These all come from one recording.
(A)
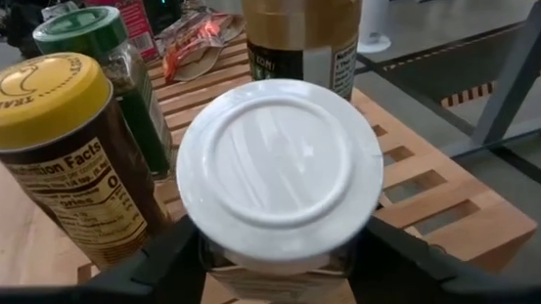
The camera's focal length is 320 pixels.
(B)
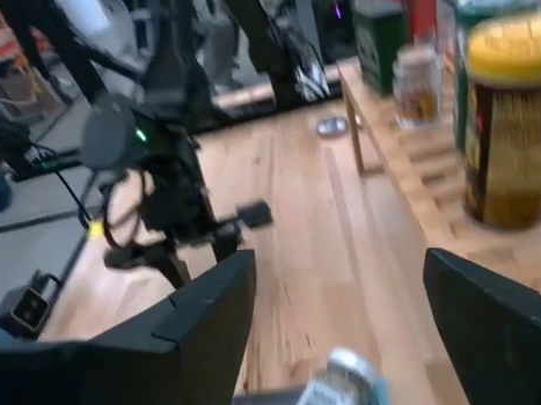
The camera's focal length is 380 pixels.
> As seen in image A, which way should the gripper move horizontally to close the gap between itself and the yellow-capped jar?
left
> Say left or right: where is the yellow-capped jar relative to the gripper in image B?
right
